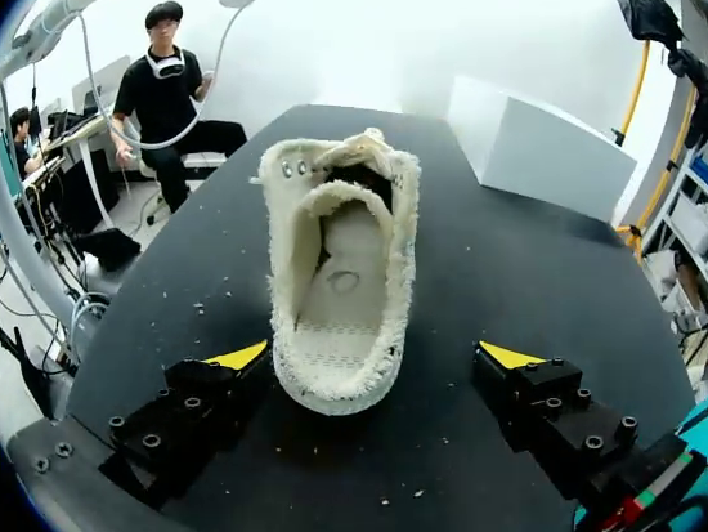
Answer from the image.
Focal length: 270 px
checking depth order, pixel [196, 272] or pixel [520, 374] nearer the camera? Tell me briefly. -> It looks like pixel [520, 374] is nearer.
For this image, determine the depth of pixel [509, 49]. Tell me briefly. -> 93.9 cm or so.
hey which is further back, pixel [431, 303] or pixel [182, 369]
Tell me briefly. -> Pixel [431, 303] is the more distant one.
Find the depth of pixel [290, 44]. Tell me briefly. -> Roughly 111.6 cm from the viewpoint.
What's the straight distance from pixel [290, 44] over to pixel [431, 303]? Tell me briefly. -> ~161.1 cm
